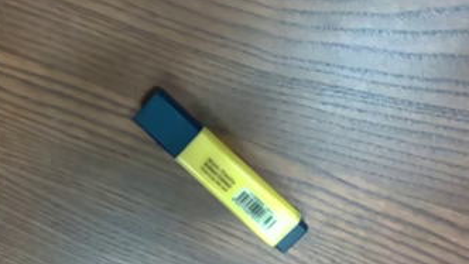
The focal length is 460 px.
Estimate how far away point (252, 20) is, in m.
0.256
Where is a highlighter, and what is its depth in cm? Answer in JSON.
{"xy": [247, 196], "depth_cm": 25.3}
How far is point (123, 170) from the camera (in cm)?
27.4
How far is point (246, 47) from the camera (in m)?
0.258
